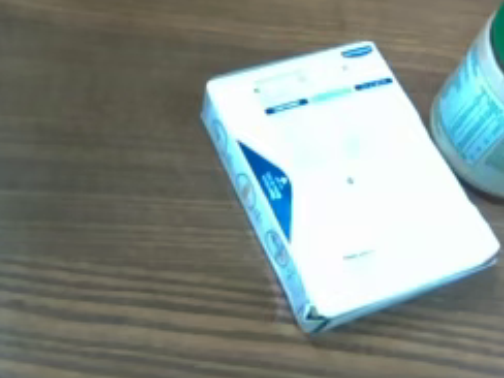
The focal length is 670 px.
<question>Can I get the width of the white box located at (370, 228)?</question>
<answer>Approximately 3.2 in.</answer>
